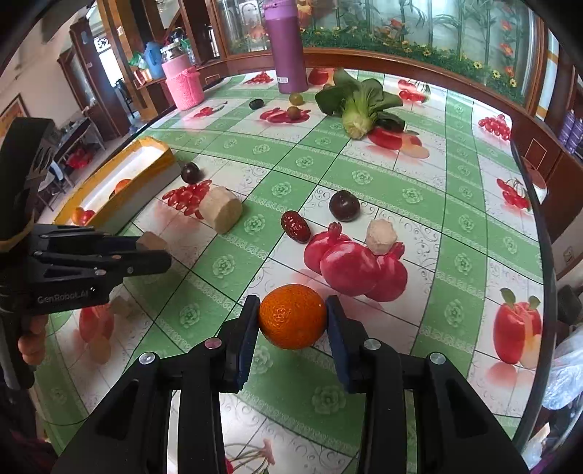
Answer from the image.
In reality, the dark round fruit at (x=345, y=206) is 3 cm wide.
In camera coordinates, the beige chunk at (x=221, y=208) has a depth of 18 cm.
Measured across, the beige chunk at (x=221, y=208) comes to 4 cm.
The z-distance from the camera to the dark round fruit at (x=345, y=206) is 18 cm.
